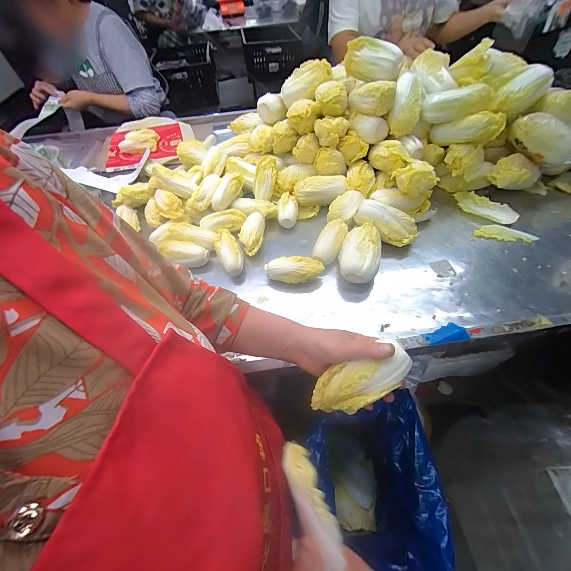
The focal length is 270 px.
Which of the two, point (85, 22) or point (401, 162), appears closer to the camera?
point (401, 162)

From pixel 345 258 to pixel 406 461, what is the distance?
0.440 m

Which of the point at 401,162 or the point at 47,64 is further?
the point at 47,64

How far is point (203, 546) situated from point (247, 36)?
2.455 metres

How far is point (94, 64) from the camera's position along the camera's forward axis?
3.342 feet

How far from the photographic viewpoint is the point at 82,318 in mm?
156

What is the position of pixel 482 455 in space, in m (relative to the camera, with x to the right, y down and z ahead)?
(0.552, 0.477, 0.754)

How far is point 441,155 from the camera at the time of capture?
66.4cm

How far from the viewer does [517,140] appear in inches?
23.93

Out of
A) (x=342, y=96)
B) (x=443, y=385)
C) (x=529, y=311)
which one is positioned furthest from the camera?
(x=443, y=385)

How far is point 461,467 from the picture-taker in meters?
0.830

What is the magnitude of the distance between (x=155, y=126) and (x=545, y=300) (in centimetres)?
130.8

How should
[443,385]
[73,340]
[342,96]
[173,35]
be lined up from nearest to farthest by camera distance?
1. [73,340]
2. [342,96]
3. [443,385]
4. [173,35]

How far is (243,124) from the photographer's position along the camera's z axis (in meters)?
0.819

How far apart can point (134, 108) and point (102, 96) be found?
4.83 inches

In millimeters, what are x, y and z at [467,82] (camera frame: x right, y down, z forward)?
(416, -464, 615)

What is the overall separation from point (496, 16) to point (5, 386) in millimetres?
1368

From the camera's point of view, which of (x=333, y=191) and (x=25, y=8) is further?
(x=25, y=8)

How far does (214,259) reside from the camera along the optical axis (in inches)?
25.16

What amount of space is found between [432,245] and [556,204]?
354 millimetres

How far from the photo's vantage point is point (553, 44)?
114.3 cm

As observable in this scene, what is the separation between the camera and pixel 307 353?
13.51 inches

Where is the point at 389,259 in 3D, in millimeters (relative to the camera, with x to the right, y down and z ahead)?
(229, -58, 593)
